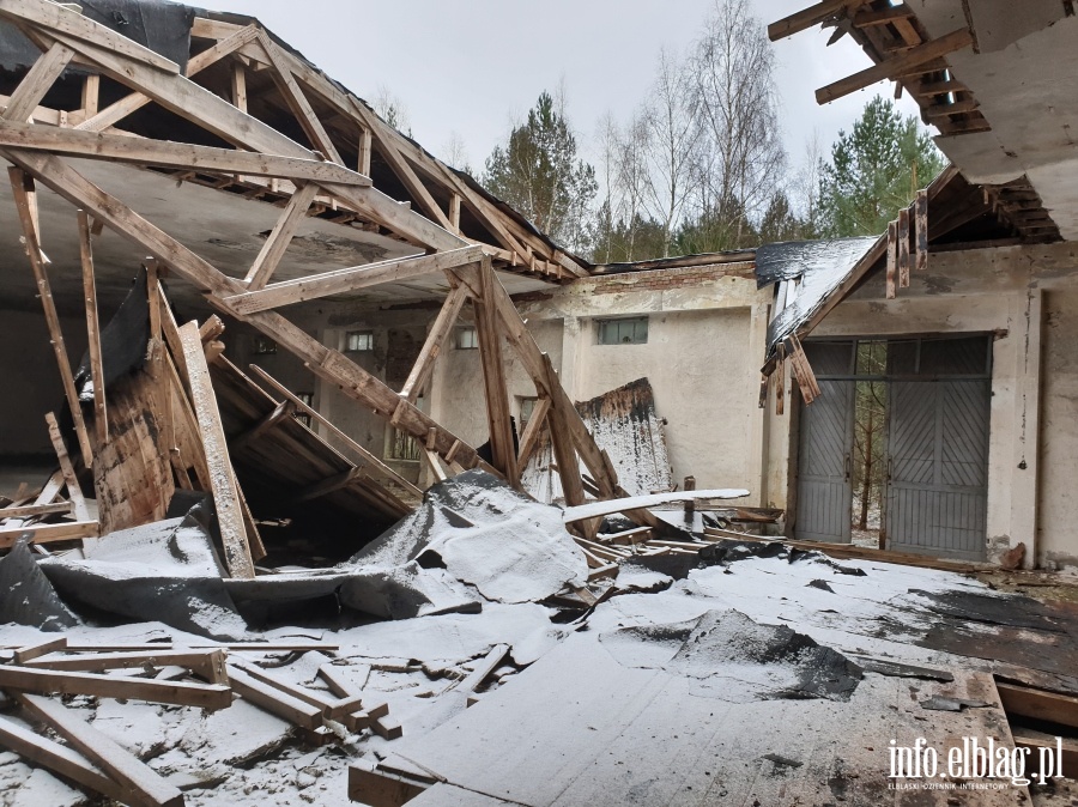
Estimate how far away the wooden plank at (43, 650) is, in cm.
310.4
